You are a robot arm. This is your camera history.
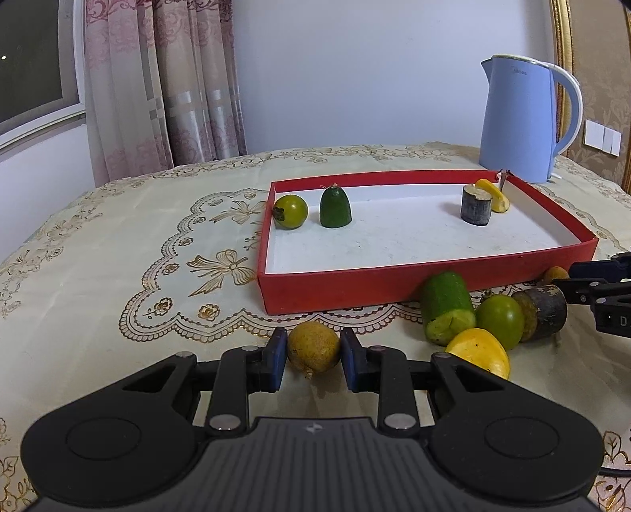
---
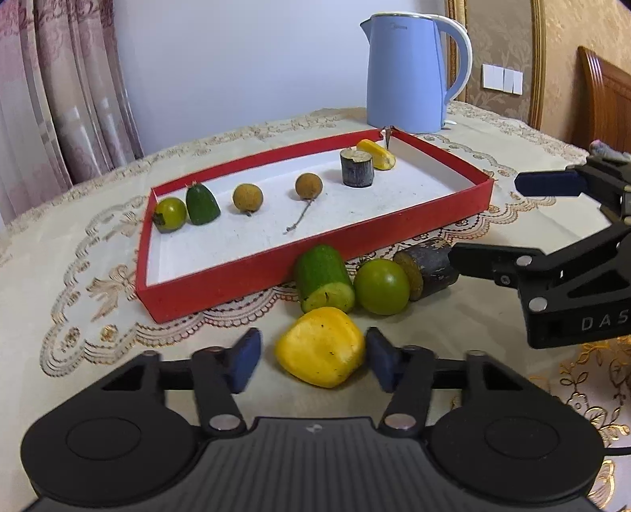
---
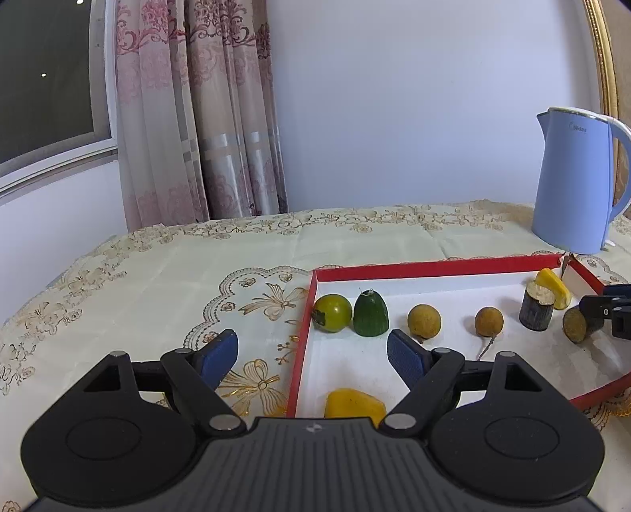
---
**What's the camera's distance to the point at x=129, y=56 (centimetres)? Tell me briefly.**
Maybe 59 centimeters.

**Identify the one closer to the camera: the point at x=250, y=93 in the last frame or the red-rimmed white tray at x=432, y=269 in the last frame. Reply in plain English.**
Going with the red-rimmed white tray at x=432, y=269 in the last frame.

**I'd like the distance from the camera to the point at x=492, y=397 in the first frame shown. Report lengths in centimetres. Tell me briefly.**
About 6 centimeters from the camera.

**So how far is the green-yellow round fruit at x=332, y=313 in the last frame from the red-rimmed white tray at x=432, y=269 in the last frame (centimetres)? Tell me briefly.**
Somewhere around 12 centimeters.

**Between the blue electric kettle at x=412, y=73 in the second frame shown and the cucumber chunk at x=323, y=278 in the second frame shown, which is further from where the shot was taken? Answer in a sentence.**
The blue electric kettle lies farther out.

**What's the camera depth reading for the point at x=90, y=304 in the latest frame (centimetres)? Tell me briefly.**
Maybe 34 centimeters.

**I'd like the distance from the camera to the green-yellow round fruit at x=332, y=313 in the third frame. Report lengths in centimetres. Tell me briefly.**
Depth: 25 centimeters.

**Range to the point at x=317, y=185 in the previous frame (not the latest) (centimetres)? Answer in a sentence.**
The point at x=317, y=185 in the previous frame (not the latest) sits about 29 centimeters away.

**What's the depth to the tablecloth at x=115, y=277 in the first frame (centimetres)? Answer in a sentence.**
The depth is 26 centimeters.

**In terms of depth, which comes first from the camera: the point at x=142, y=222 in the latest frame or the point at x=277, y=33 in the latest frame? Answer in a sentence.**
The point at x=142, y=222 in the latest frame is in front.

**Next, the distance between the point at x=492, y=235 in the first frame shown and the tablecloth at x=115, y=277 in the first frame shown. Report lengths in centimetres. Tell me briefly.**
Approximately 39 centimeters.

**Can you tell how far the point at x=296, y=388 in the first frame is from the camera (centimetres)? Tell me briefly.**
Somewhere near 15 centimeters.

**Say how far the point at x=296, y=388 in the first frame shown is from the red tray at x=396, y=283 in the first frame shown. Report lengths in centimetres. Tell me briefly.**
Somewhere around 9 centimeters.

